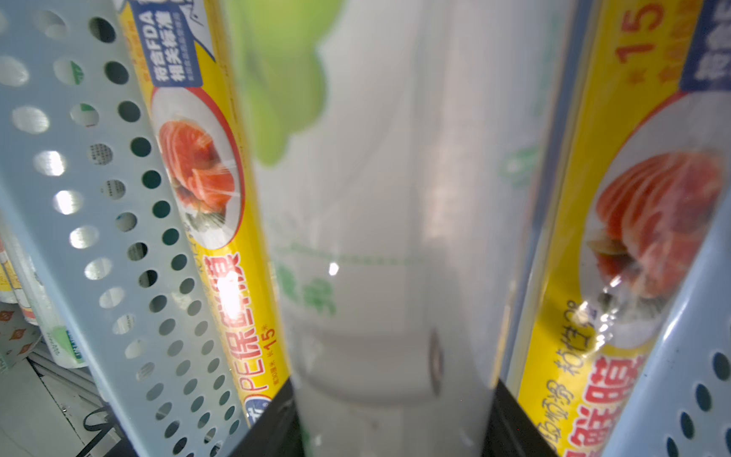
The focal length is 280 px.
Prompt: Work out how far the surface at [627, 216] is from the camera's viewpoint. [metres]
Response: Around 0.068 m.

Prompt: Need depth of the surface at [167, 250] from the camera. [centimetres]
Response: Estimated at 15.1 cm.

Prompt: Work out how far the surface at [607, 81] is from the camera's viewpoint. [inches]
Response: About 2.6 in.

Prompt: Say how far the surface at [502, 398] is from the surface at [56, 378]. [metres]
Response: My estimate is 0.684 m.

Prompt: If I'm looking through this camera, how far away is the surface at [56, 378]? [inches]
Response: Close to 19.1 in.

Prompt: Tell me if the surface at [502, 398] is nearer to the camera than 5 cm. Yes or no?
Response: no

